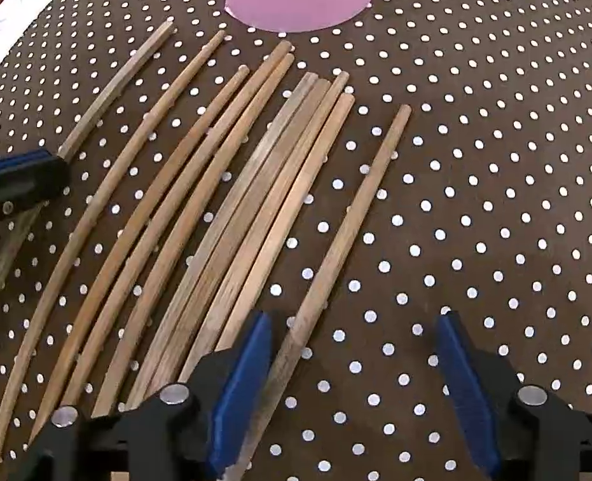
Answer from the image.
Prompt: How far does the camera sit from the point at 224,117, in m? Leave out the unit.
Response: 0.164

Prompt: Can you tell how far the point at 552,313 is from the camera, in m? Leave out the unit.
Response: 0.132

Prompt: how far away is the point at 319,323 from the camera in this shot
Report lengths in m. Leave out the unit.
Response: 0.141

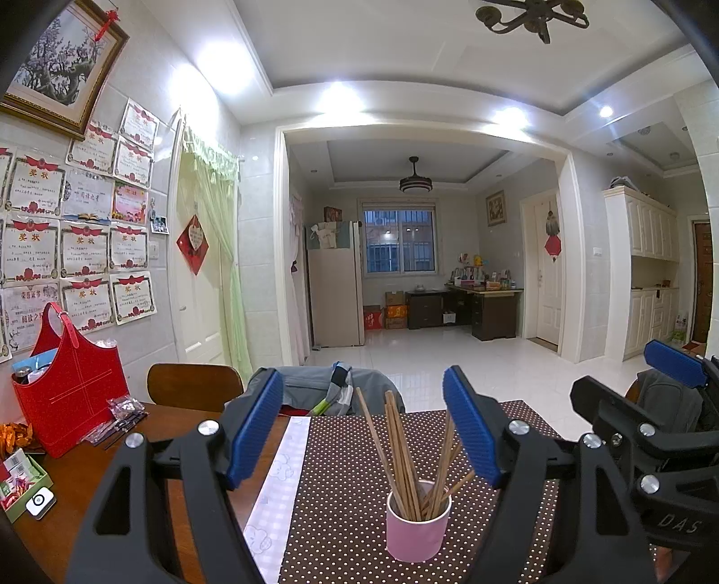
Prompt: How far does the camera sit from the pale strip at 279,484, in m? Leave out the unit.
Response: 0.412

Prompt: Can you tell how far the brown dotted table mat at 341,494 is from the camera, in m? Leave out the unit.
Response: 0.395

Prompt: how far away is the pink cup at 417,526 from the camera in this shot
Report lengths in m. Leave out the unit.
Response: 0.226

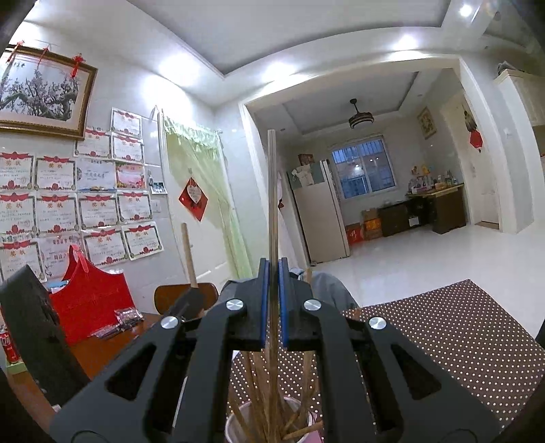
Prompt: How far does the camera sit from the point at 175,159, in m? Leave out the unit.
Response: 1.634

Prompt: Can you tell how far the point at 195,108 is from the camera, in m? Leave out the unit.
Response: 2.011

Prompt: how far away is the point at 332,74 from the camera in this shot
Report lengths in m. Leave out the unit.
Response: 1.944

